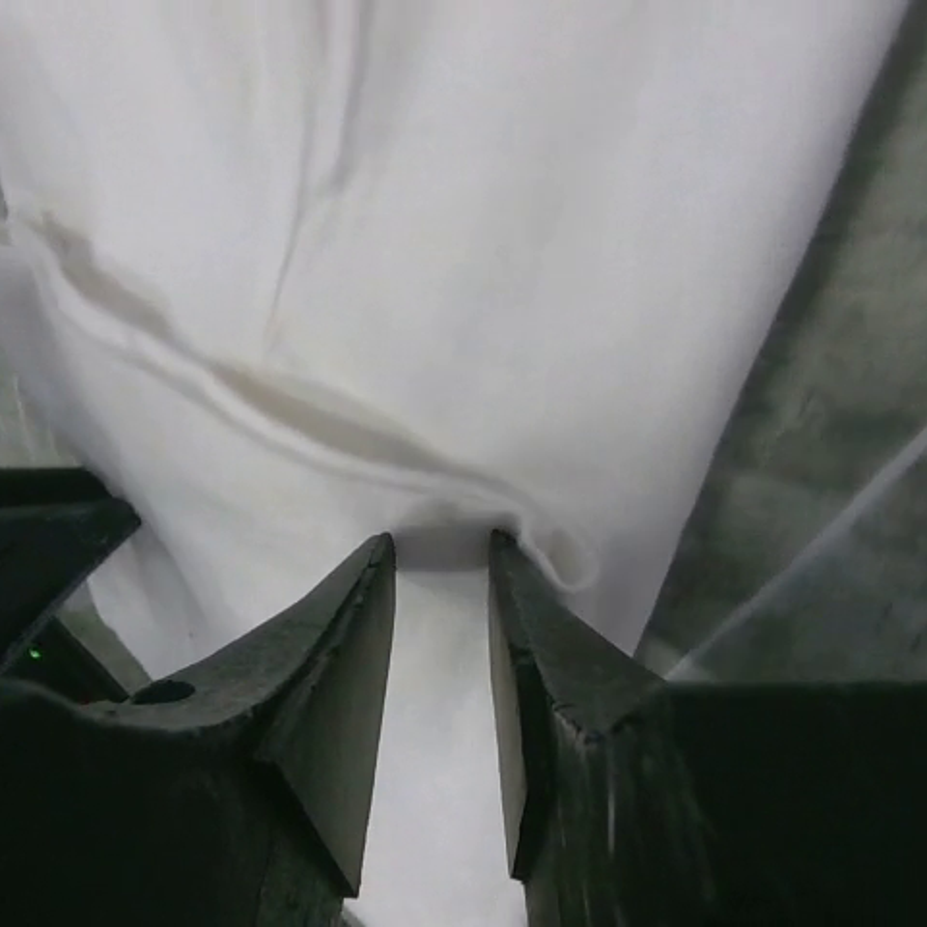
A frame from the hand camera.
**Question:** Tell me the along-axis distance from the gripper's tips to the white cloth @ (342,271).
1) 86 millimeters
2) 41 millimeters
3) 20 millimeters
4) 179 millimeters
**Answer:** 2) 41 millimeters

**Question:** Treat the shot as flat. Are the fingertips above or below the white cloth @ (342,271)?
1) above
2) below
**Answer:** 2) below

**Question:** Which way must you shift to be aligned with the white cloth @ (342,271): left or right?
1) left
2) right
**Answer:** 1) left

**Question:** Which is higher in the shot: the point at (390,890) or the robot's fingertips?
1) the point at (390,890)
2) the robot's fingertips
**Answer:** 2) the robot's fingertips

